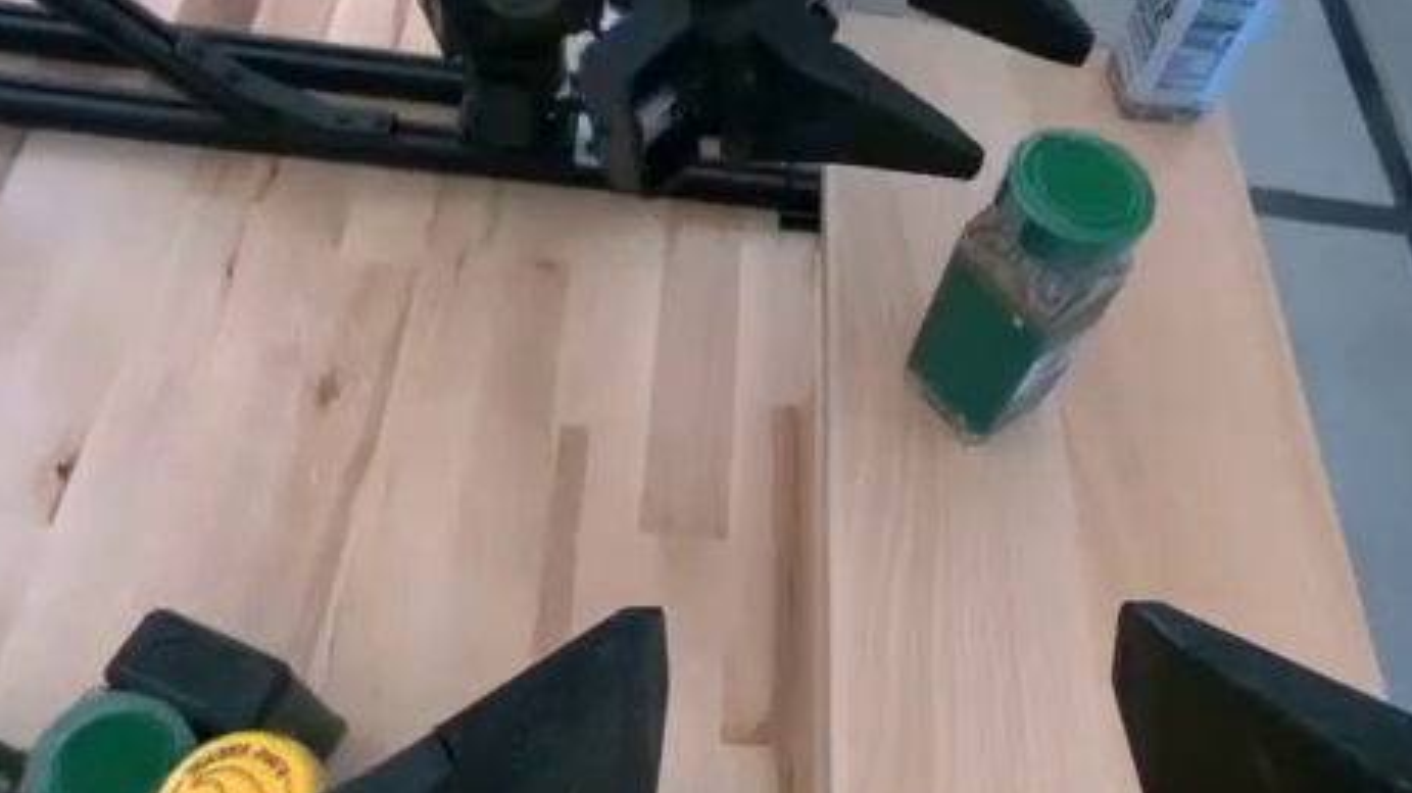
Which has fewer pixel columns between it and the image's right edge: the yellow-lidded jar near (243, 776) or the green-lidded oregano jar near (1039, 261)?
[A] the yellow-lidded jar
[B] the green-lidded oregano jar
[B] the green-lidded oregano jar
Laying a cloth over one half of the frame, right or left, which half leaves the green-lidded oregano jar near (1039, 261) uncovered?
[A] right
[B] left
[B] left
